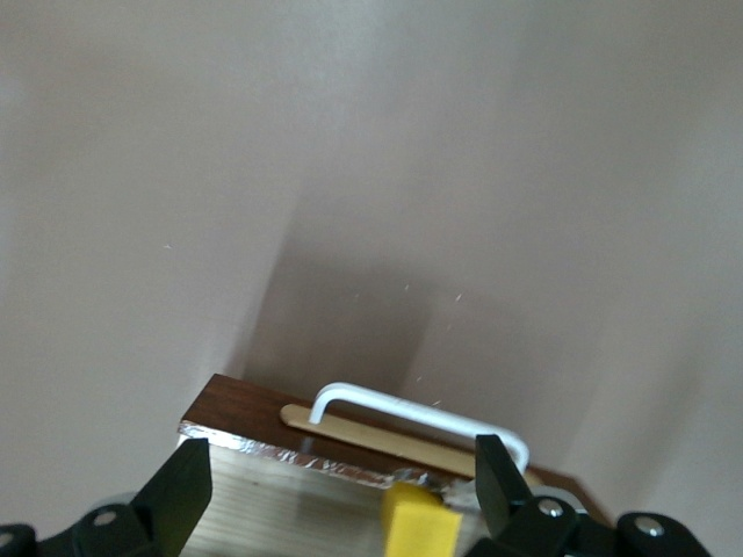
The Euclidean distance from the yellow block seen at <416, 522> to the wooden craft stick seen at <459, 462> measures 6 centimetres.
